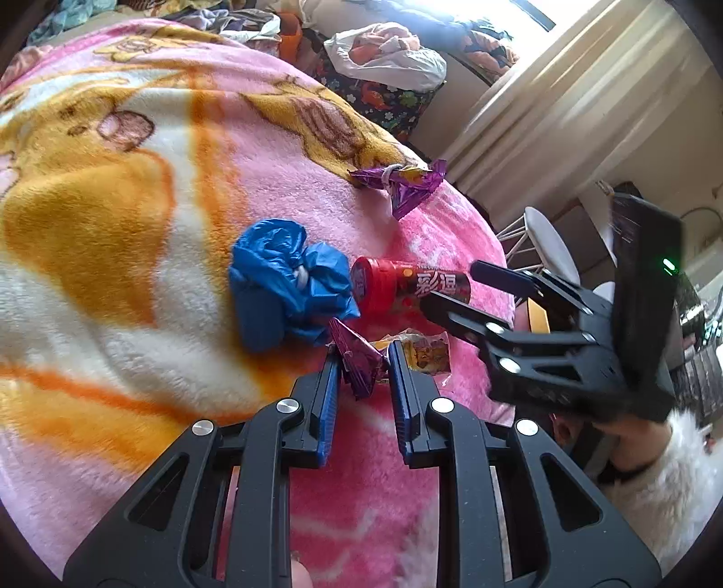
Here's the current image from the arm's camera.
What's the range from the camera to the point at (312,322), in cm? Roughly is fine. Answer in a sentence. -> The camera is separated from the point at (312,322) by 13 cm.
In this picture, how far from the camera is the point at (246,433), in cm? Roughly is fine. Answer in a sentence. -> From the look of it, the point at (246,433) is 7 cm from the camera.
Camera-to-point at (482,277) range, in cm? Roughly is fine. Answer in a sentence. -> From the look of it, the point at (482,277) is 21 cm from the camera.
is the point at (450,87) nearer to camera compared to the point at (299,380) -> no
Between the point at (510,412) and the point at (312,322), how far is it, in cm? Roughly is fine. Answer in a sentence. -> Taking depth into account, the point at (312,322) and the point at (510,412) are 20 cm apart.
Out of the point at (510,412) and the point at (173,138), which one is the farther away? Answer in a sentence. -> Between the point at (510,412) and the point at (173,138), the one lying at greater depth is the point at (510,412).
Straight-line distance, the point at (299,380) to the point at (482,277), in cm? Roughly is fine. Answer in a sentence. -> distance from the point at (299,380) to the point at (482,277) is roughly 17 cm
